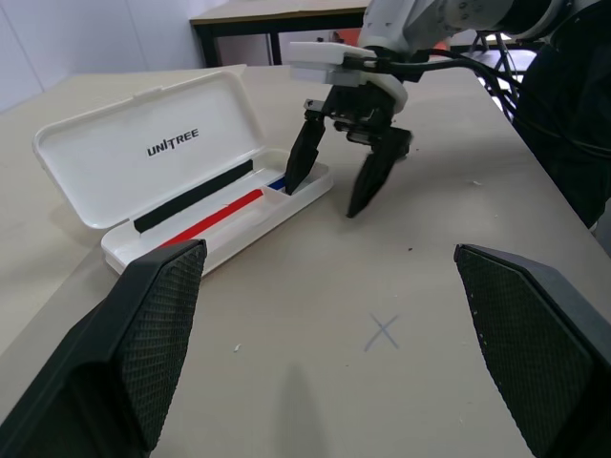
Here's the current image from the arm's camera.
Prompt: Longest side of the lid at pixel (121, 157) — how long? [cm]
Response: 17.9 cm

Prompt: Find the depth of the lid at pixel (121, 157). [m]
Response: 0.292 m

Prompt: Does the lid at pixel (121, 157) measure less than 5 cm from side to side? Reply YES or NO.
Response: NO

